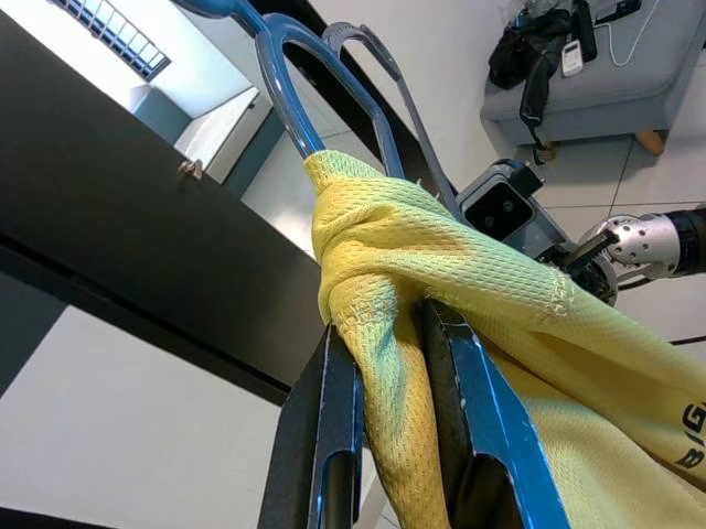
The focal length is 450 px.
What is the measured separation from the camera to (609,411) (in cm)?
12.0

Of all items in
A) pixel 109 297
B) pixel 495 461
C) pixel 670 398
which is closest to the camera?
pixel 495 461

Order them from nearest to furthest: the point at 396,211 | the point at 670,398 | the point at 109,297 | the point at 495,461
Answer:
the point at 495,461 < the point at 396,211 < the point at 670,398 < the point at 109,297

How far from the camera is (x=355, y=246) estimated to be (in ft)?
0.300

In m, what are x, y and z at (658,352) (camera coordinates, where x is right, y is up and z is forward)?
(0.079, -0.023, 0.116)

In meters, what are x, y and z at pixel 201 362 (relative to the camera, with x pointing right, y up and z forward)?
(-0.335, -0.214, 0.960)

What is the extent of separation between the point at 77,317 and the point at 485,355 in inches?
36.47

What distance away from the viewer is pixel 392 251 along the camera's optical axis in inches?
3.52

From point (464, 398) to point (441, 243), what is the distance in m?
0.033

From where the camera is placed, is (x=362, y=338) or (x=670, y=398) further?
(x=670, y=398)

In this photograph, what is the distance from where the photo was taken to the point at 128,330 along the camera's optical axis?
0.882 m

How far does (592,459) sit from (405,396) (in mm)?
63

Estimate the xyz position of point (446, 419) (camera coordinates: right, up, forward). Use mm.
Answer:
(15, -26, 75)

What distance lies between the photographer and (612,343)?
10.8cm

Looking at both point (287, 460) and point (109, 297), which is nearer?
point (287, 460)

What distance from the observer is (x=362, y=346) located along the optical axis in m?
0.079

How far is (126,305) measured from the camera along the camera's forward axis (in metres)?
0.886

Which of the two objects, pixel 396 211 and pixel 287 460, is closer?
pixel 287 460

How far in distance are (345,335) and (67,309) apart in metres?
0.911

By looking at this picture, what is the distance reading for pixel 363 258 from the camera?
3.48 inches

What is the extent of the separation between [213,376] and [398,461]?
3.183ft

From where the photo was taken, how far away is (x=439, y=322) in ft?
0.276
